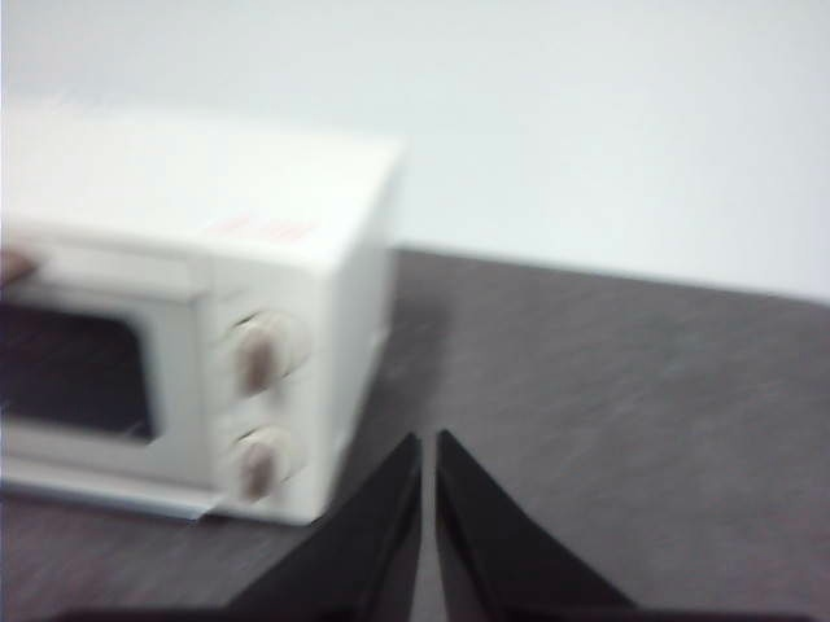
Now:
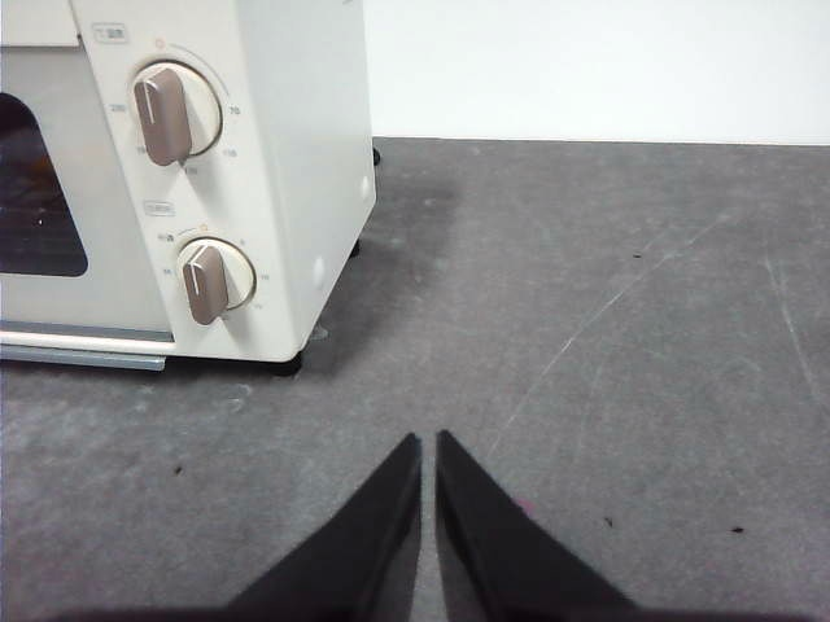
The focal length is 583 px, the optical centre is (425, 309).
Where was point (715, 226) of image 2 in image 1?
[661, 378]
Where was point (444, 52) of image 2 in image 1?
[440, 182]
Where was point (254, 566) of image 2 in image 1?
out of view
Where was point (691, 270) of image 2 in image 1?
[640, 427]
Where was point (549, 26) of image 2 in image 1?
[533, 173]
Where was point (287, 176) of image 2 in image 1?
[333, 385]
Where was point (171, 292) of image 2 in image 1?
[225, 464]
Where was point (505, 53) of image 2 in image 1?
[493, 189]
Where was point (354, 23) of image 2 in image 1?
[383, 219]
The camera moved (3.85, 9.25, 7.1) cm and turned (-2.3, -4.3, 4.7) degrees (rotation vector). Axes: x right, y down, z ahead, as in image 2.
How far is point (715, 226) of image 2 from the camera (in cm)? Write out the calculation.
In image 1: (661, 378)
Lens distortion: small
Corrected for the turn = (661, 378) rotated by (2.3, 4.3, -4.7) degrees = (717, 334)
Parallax in y = 334 - 226 = 108 px
Pixels from centre = 334 - 309 = 25 px
Depth = (focal length * move down - pixels from centre * move ahead) / parallax = (583 * 9.25 - 25 * 7.1) / 108 = (5392.75 - 177.5) / 108 = 5215.25 / 108 = 48.3 cm
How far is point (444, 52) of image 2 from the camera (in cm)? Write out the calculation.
In image 1: (440, 182)
Lens distortion: small
Corrected for the turn = (440, 182) rotated by (2.3, 4.3, -4.7) degrees = (473, 154)
Parallax in y = 154 - 52 = 102 px
Pixels from centre = 154 - 309 = -155 px
Depth = (focal length * move down - pixels from centre * move ahead) / parallax = (583 * 9.25 - (-155) * 7.1) / 102 = (5392.75 - (-1100.5)) / 102 = 6493.25 / 102 = 63.7 cm
